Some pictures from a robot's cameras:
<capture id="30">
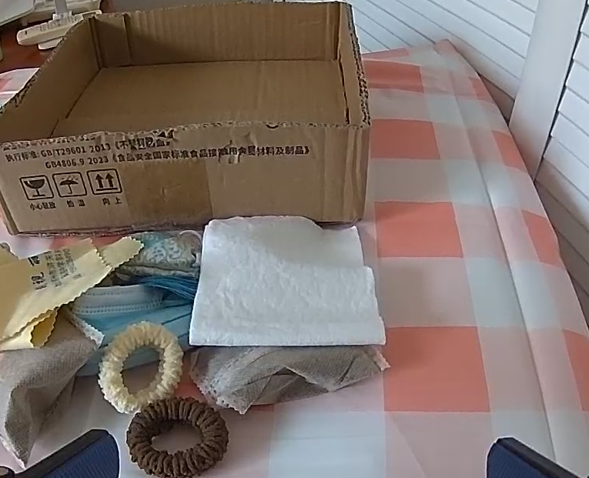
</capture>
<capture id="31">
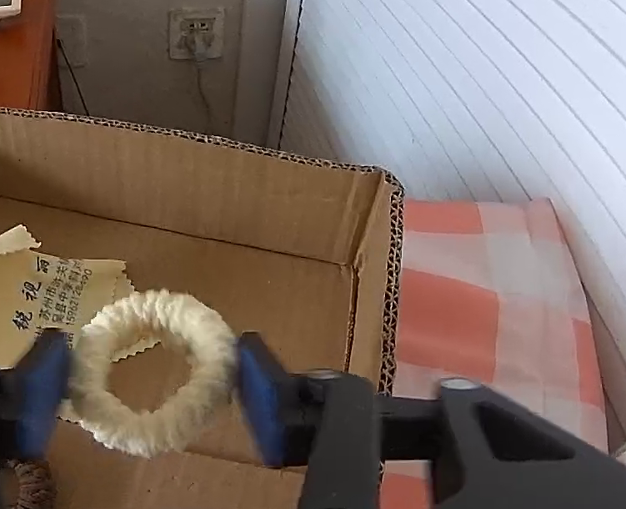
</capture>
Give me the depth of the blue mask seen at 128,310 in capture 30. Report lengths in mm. ~303 millimetres
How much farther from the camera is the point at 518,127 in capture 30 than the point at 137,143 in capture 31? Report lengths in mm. 223 millimetres
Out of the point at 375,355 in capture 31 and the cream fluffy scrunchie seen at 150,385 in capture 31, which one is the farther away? the cream fluffy scrunchie seen at 150,385 in capture 31
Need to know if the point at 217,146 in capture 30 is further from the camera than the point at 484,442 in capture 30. yes
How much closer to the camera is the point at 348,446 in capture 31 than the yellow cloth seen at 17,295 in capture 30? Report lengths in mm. 216 millimetres
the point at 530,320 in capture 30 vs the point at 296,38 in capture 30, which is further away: the point at 296,38 in capture 30
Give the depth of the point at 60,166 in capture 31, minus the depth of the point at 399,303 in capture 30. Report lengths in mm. -45 millimetres
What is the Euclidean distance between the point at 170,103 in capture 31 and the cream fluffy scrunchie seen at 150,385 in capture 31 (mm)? ~811 millimetres
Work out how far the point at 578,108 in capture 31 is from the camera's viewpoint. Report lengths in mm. ~355 millimetres
